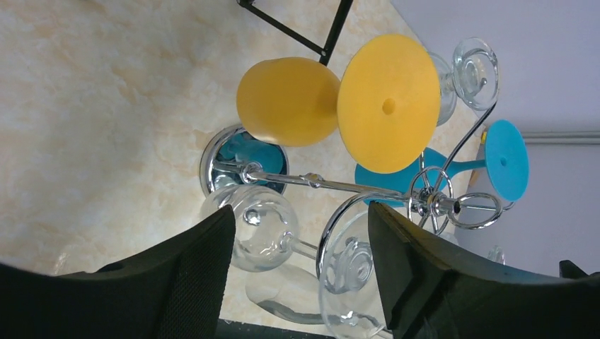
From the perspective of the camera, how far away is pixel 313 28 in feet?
1.79

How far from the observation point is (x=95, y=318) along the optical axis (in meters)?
0.05

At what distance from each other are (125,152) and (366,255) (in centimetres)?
35.1

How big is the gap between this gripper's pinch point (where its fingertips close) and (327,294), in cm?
4.5

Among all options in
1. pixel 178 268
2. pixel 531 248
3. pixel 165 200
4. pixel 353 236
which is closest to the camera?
pixel 178 268

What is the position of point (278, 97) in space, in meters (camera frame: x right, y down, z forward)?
(-0.020, -0.055, 0.233)

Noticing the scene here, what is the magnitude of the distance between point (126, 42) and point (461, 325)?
44.8 cm

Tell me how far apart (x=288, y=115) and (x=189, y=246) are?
0.16 metres

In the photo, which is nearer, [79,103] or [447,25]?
[79,103]

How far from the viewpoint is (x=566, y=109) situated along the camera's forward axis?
76.5cm

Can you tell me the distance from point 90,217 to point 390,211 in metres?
0.39

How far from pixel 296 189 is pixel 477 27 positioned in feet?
1.69

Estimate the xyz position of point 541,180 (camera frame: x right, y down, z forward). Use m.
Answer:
(0.671, 0.031, 0.857)

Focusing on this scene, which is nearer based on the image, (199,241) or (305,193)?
(199,241)

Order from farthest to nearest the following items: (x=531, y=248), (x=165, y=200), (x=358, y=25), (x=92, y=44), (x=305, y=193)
1. (x=531, y=248)
2. (x=358, y=25)
3. (x=305, y=193)
4. (x=165, y=200)
5. (x=92, y=44)

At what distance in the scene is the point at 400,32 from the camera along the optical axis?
689 millimetres

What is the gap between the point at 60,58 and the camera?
1.119 feet

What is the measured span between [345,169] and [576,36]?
505 millimetres

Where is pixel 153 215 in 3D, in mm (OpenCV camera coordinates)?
(-206, 63, 413)

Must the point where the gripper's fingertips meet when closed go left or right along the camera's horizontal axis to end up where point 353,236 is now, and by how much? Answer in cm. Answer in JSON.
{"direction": "right", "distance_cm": 2.5}

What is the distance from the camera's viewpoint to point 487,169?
26.3 centimetres

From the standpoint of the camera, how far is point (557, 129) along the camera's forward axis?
84.7 centimetres

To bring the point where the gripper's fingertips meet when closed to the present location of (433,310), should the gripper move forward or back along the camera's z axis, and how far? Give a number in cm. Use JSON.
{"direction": "back", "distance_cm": 7.4}

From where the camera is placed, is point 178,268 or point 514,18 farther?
point 514,18

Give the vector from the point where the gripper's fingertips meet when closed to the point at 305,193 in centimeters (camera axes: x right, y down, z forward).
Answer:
(0.0, 2.4, 41.4)

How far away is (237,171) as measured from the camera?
17.83 inches

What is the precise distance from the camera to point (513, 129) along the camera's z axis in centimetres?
28.5
